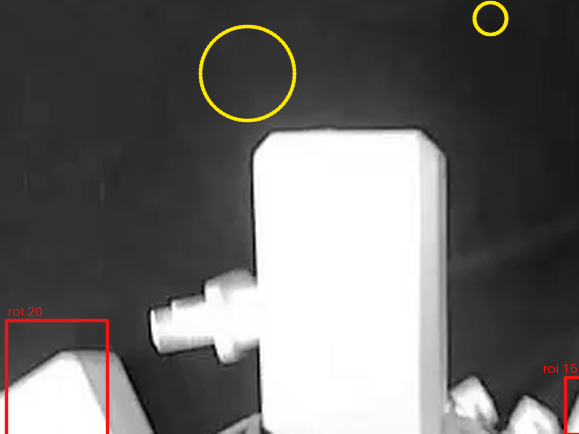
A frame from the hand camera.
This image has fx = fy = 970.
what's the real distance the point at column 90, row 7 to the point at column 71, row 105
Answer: It comes to 2.8 cm.
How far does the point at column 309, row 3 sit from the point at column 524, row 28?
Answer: 5.6 cm or so.
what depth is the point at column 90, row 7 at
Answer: The point at column 90, row 7 sits about 27.9 cm away.
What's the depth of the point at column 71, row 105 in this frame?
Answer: 27.4 cm from the camera.
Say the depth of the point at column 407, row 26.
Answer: Its depth is about 23.0 cm.
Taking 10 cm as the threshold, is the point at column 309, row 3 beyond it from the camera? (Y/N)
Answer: Y.
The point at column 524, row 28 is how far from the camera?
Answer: Depth: 21.6 cm.
